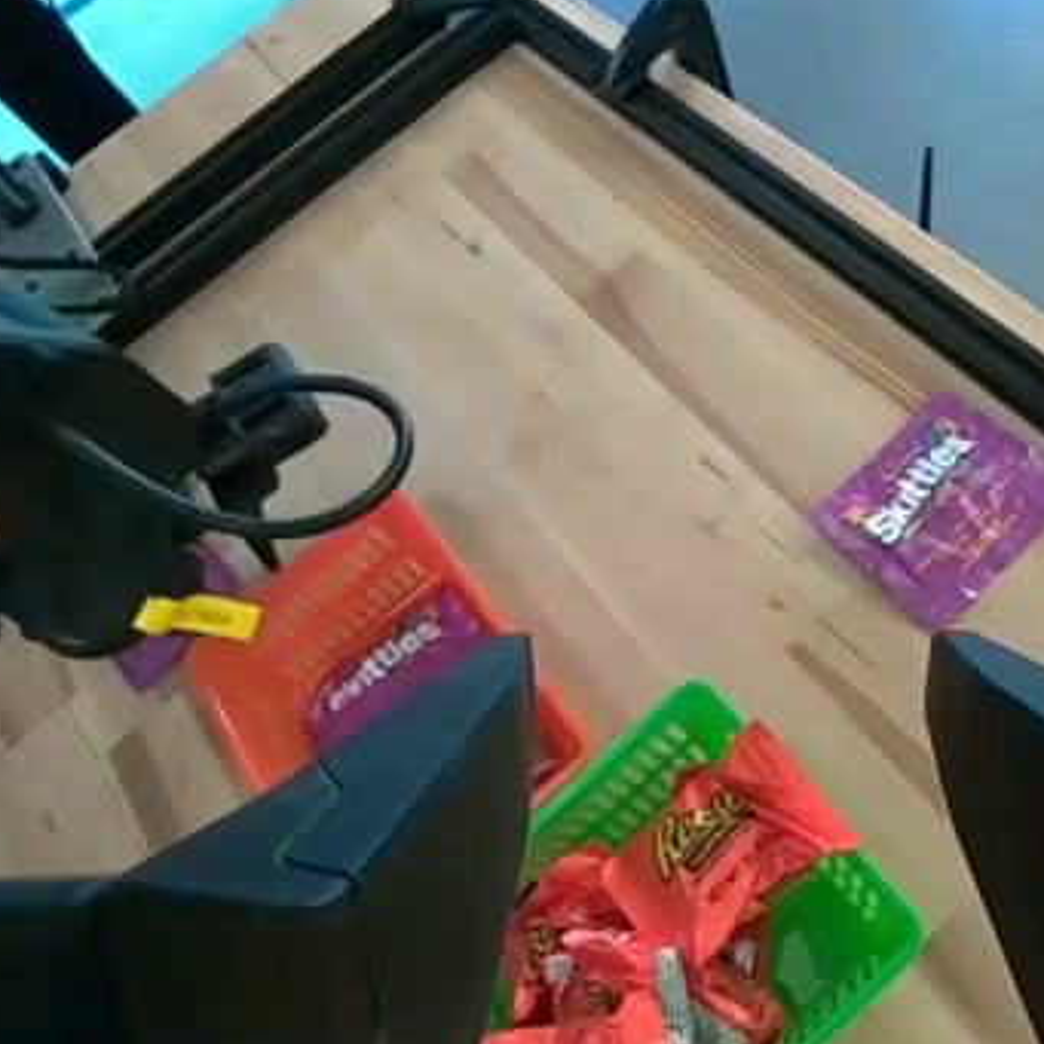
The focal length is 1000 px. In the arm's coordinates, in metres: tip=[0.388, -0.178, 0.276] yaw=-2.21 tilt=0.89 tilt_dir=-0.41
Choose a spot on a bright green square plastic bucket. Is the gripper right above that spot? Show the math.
Bright green square plastic bucket: pixel (843, 932)
Where the gripper would land: (896, 913)
Error right in the picture ≈ -0.022 m
Error up in the picture ≈ -0.001 m
Picture right, in the arm's axes = (cos(yaw), sin(yaw)) = (cos(-2.21), sin(-2.21)) = (-0.597, -0.803)
Picture up, in the arm's axes = (-sin(yaw), cos(yaw)) = (0.803, -0.597)
Move = error right × picture right + error up × picture up = -0.022 × (-0.597, -0.803) + (-0.001) × (0.803, -0.597) = (0.012, 0.018) m
Goal = tip + move = (0.388, -0.178) + (0.012, 0.018) = (0.400, -0.160) m
Distance to move = √(0.012² + 0.018²) = 0.022 m
Lined up (within 0.02 m)? 0.022 ≥ 0.02, so no
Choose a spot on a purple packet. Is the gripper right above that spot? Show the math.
Purple packet: pixel (959, 491)
Where the gripper would land: (896, 913)
Error right in the picture ≈ 0.039 m
Error up in the picture ≈ 0.164 m
Picture right, in the arm's axes = (cos(yaw), sin(yaw)) = (cos(-2.21), sin(-2.21)) = (-0.597, -0.803)
Picture up, in the arm's axes = (-sin(yaw), cos(yaw)) = (0.803, -0.597)
Move = error right × picture right + error up × picture up = 0.039 × (-0.597, -0.803) + 0.164 × (0.803, -0.597) = (0.108, -0.129) m
Goal = tip + move = (0.388, -0.178) + (0.108, -0.129) = (0.496, -0.307) m
Distance to move = √(0.108² + (-0.129)²) = 0.168 m
Lined up (within 0.02 m)? 0.168 ≥ 0.02, so no
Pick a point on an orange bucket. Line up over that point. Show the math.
Orange bucket: pixel (375, 604)
Where the gripper would land: (896, 913)
Error right in the picture ≈ -0.215 m
Error up in the picture ≈ 0.137 m
Picture right, in the arm's axes = (cos(yaw), sin(yaw)) = (cos(-2.21), sin(-2.21)) = (-0.597, -0.803)
Picture up, in the arm's axes = (-sin(yaw), cos(yaw)) = (0.803, -0.597)
Move = error right × picture right + error up × picture up = -0.215 × (-0.597, -0.803) + 0.137 × (0.803, -0.597) = (0.238, 0.091) m
Goal = tip + move = (0.388, -0.178) + (0.238, 0.091) = (0.626, -0.087) m
Distance to move = √(0.238² + 0.091²) = 0.255 m
Lined up already (within 0.02 m)? 0.255 ≥ 0.02, so no
